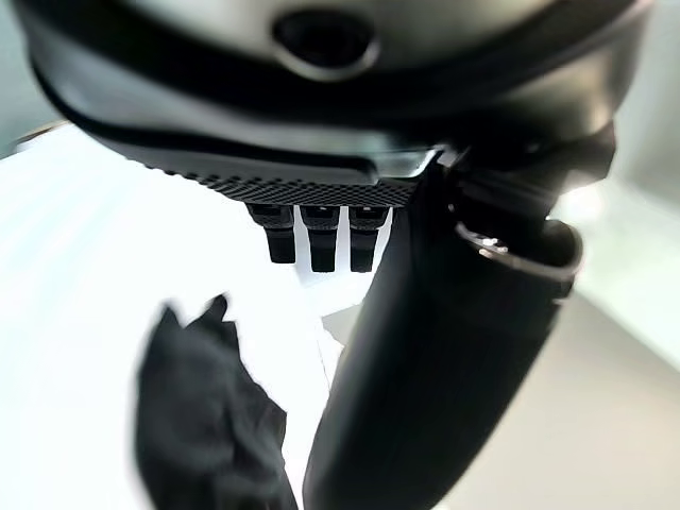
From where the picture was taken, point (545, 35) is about 4.0 cm away.
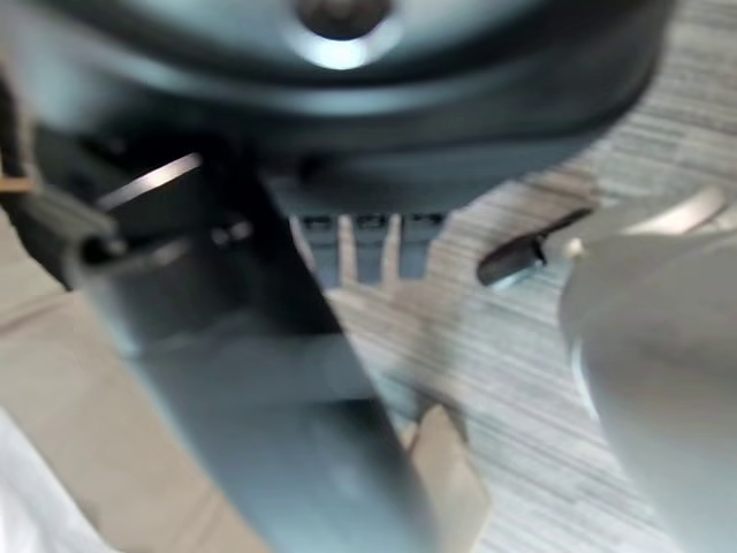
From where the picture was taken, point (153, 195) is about 5.0 cm away.
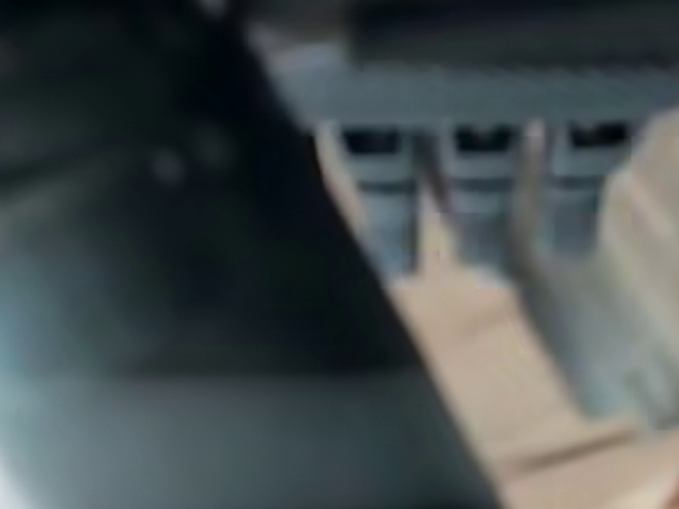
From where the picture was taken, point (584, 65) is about 6.4 cm away.
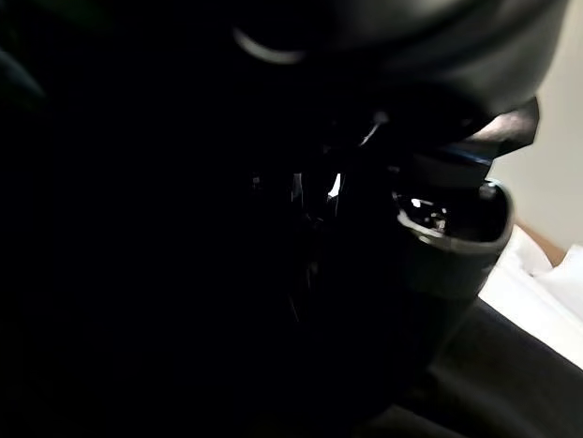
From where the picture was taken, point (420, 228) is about 6.9 cm away.
